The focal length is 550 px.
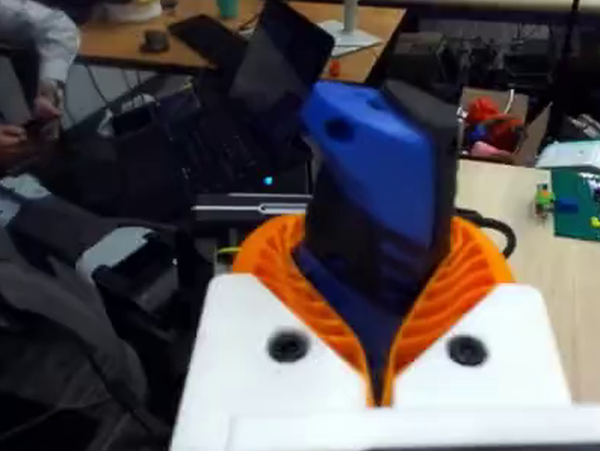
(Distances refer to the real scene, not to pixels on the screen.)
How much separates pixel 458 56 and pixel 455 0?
94.5cm

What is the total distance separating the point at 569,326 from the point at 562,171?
1.062 ft

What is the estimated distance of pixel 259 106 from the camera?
95.8 cm

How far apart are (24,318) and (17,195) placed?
174.3cm

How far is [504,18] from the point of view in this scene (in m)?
2.002

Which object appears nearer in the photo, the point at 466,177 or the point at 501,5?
the point at 466,177

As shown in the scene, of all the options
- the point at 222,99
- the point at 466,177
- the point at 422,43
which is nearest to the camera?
the point at 466,177

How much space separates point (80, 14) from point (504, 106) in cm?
156.6

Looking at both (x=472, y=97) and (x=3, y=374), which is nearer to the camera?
(x=472, y=97)

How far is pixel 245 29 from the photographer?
1.754 meters

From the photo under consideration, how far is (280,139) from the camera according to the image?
883 mm

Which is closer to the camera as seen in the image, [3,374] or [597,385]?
[597,385]

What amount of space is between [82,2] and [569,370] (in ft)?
6.649

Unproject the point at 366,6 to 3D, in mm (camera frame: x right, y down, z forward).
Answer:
(236, -778, 1926)

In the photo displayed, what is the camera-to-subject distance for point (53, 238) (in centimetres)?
45.7

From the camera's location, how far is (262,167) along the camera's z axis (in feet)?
2.821

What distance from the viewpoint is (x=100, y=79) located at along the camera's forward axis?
312.8cm

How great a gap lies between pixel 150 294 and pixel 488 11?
198.4 cm

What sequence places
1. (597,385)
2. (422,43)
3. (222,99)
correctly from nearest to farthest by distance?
(597,385)
(222,99)
(422,43)

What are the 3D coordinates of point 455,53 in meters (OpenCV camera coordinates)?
(0.854, -0.945, 2.937)

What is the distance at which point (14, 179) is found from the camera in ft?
1.680

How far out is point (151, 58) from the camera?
1630mm

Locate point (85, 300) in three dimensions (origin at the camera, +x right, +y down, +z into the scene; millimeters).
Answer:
(-169, 59, 465)
